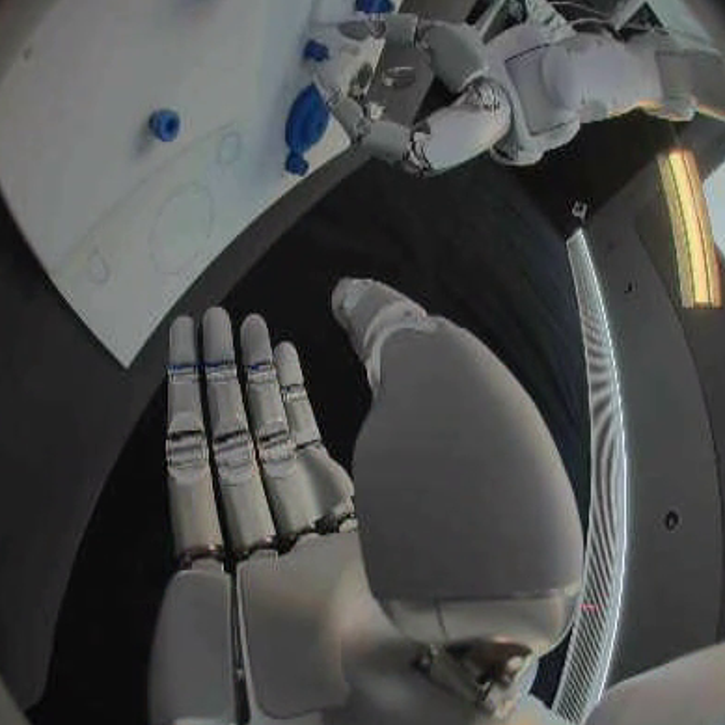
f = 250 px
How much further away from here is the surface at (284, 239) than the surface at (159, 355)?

Behind the surface at (159, 355), at a greater camera distance, sits the surface at (284, 239), by 13.4 centimeters.

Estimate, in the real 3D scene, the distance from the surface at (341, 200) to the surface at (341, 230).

The straight-line distance between the surface at (341, 200) and the surface at (341, 230) is 6.4 centimeters.

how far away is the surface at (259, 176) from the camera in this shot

The distance between the camera and the surface at (259, 176) comes out to 21.2 centimeters.

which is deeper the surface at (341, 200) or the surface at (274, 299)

When the surface at (341, 200) and the surface at (274, 299) are compared by camera distance, the farther is the surface at (341, 200).

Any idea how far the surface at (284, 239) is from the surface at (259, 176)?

distance from the surface at (284, 239) to the surface at (259, 176) is roughly 13.7 centimeters

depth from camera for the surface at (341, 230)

The surface at (341, 230) sits 39.5 centimeters from the camera.

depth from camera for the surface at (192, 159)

From where the picture was taken, the surface at (192, 159) is about 12.9 centimeters away.

